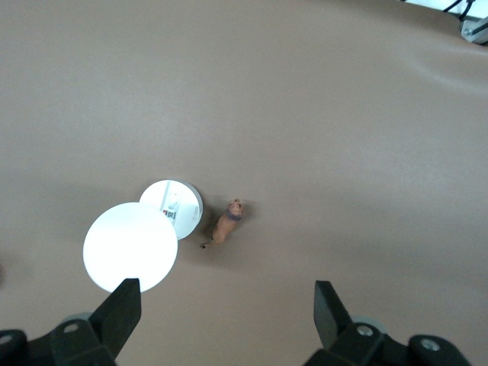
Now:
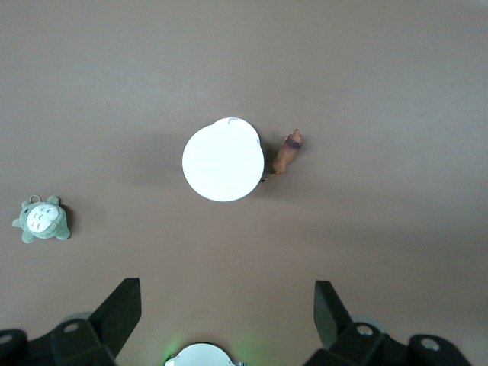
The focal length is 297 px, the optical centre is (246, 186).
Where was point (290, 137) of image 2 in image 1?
[229, 208]
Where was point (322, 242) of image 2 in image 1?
[265, 315]
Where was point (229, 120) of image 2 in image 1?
[167, 183]
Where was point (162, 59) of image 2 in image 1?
[105, 113]
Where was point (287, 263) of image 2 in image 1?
[227, 335]
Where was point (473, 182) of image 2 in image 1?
[428, 262]
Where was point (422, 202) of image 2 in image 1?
[373, 279]
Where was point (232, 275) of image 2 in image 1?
[167, 344]
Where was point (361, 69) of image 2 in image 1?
[312, 137]
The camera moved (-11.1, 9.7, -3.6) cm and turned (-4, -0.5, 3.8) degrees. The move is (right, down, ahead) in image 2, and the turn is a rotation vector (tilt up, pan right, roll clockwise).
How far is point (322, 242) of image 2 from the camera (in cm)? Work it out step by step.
Match in image 1: (265, 315)
Lens distortion: small
Corrected for the turn = (265, 315) rotated by (4, 0.5, -3.8) degrees = (275, 290)
Disparity in y = 290 − 242 = 48 px
Pixels from centre = 290 − 186 = 104 px
Depth = (focal length × move down − pixels from centre × move ahead) ÷ disparity = (297 × 9.7 − 104 × (-3.6)) ÷ 48 = (2880.9 − (-374.4)) ÷ 48 = 3255.3 ÷ 48 = 67.8 cm
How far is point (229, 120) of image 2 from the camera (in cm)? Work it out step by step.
Match in image 1: (167, 183)
Lens distortion: small
Corrected for the turn = (167, 183) rotated by (4, 0.5, -3.8) degrees = (169, 167)
Disparity in x = 169 − 229 = -60 px
Pixels from centre = 169 − 246 = -77 px
Depth = (focal length × move right − pixels from centre × move ahead) ÷ disparity = (297 × (-11.1) − (-77) × (-3.6)) ÷ (-60) = (-3296.7 − 277.2) ÷ (-60) = -3573.9 ÷ (-60) = 59.6 cm
